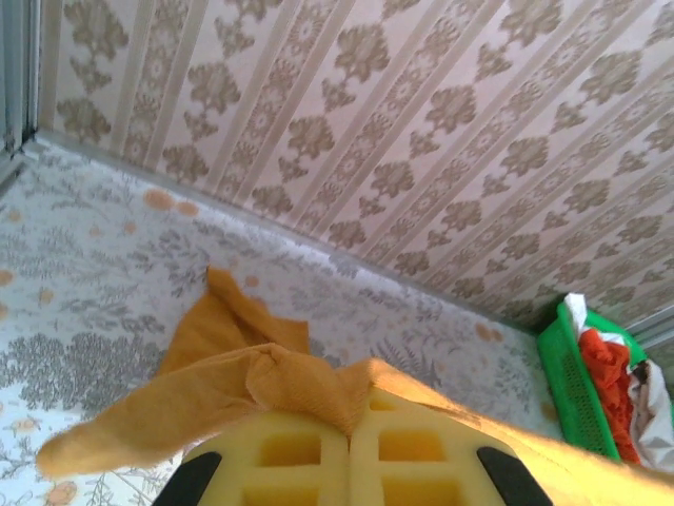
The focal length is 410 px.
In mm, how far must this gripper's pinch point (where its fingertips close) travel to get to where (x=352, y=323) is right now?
539

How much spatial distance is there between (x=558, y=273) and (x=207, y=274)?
0.642 meters

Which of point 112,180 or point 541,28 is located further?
point 112,180

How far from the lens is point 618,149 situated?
584 millimetres

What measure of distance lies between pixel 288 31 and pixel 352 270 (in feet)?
1.226

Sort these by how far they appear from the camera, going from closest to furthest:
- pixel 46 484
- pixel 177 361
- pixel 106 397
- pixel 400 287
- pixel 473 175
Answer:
1. pixel 46 484
2. pixel 106 397
3. pixel 177 361
4. pixel 473 175
5. pixel 400 287

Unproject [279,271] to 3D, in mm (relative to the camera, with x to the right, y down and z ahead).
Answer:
(-91, 26, 613)

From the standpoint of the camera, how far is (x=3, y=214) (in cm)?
45.2

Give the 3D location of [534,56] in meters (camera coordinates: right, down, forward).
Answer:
(0.235, -0.239, 0.492)

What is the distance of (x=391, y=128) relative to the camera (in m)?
0.566

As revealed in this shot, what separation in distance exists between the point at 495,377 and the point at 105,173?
0.703 meters

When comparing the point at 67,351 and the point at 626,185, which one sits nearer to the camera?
the point at 67,351

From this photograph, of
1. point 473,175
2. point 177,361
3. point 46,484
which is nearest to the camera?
point 46,484

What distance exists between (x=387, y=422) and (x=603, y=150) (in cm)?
65.6

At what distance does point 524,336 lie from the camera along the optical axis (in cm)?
85.8

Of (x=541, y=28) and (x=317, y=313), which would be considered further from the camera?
(x=317, y=313)

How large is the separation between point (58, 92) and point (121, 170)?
0.395 ft

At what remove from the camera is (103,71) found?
512 mm

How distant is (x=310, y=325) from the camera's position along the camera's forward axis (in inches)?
22.95

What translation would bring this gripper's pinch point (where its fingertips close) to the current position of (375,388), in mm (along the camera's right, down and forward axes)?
(6, -6, -7)

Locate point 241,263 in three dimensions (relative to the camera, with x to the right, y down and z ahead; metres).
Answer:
(-0.141, 0.013, 0.586)

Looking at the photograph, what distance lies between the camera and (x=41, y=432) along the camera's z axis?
357mm

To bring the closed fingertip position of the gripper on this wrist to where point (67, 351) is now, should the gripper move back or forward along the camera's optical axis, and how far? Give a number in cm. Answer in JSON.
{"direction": "forward", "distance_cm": 31.1}

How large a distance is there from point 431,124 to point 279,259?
29.3 cm

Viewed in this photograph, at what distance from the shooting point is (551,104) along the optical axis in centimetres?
53.6

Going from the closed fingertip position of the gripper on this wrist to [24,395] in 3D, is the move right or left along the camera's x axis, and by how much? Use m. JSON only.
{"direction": "left", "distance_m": 0.287}

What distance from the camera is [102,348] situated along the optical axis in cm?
42.3
